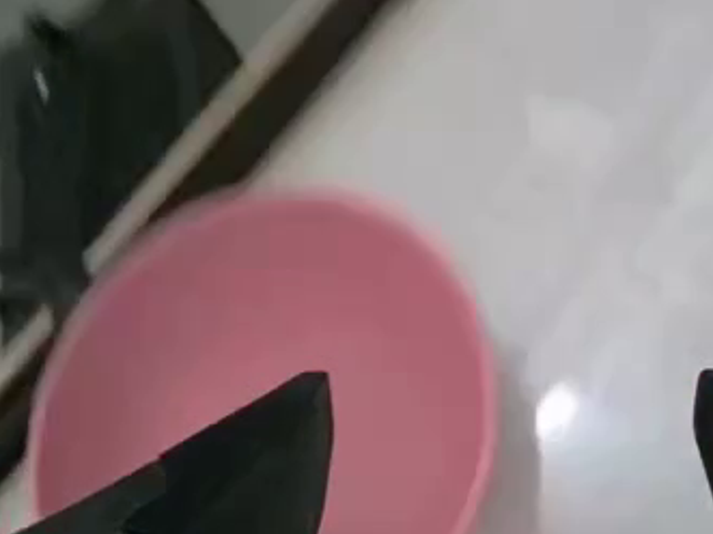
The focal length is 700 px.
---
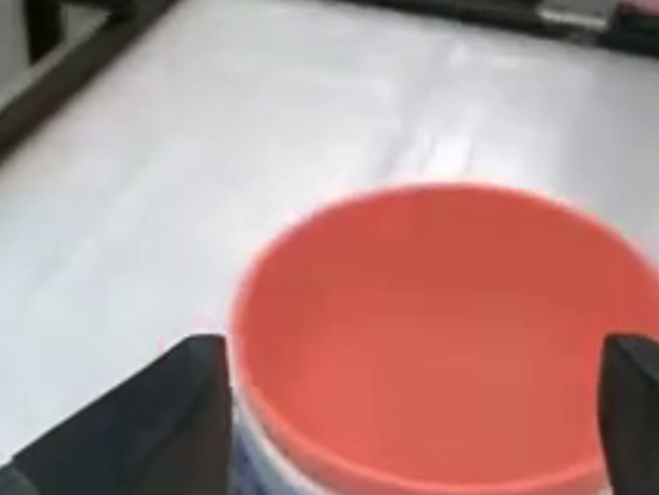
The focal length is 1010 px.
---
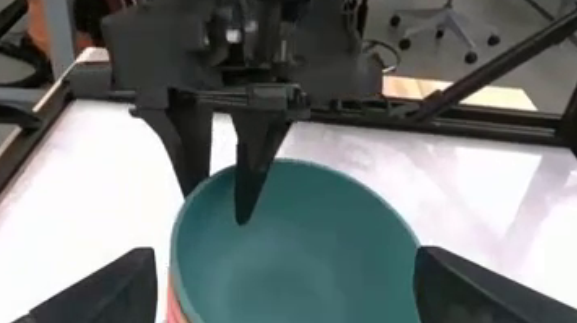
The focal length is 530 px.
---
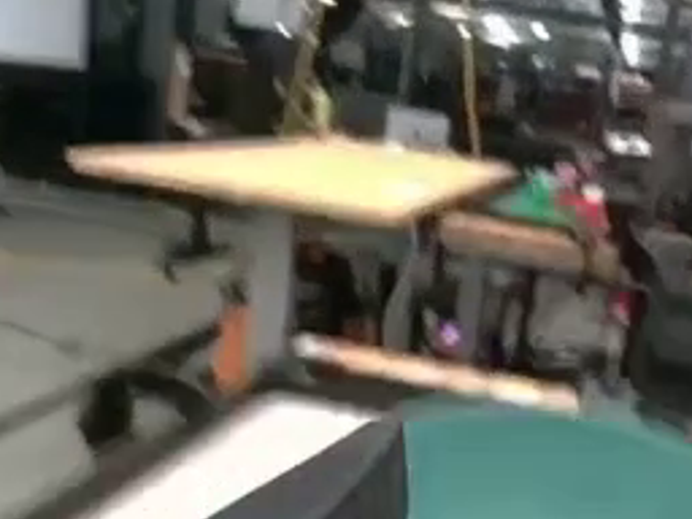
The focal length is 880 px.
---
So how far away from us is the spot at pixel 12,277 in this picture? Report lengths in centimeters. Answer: 457.1 centimetres
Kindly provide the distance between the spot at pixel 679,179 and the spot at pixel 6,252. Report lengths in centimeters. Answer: 480.1 centimetres
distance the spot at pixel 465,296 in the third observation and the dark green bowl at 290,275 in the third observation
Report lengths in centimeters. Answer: 26.8 centimetres
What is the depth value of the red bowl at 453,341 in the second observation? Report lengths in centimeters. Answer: 39.2 centimetres
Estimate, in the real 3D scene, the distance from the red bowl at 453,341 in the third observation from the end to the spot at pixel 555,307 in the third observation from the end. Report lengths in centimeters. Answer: 4.1 centimetres
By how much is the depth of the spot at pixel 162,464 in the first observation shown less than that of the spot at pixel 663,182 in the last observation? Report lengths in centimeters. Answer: 52.2 centimetres
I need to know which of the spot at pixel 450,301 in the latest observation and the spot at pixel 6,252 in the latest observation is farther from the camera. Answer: the spot at pixel 6,252 in the latest observation
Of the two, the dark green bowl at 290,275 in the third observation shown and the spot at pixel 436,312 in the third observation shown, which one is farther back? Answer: the dark green bowl at 290,275 in the third observation shown
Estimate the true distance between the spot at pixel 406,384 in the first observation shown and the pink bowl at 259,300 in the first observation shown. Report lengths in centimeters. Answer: 6.8 centimetres
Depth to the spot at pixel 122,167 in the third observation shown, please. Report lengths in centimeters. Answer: 64.1 centimetres
